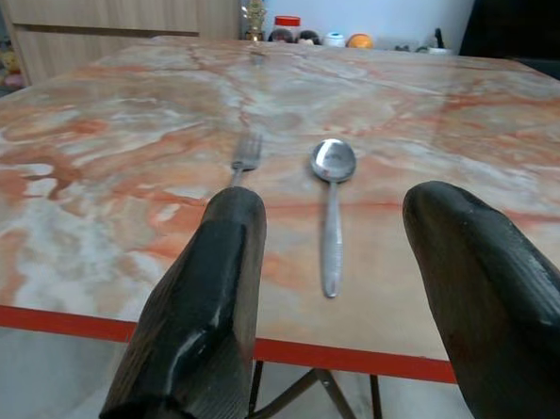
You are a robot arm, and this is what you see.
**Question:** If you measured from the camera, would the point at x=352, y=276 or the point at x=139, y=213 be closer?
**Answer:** Looks like the point at x=352, y=276.

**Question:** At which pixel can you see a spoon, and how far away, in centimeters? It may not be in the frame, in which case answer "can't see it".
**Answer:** x=331, y=206, 29.4 centimeters

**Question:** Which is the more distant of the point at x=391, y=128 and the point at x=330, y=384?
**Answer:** That's the point at x=330, y=384.

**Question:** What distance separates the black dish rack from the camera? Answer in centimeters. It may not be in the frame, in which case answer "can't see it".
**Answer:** can't see it

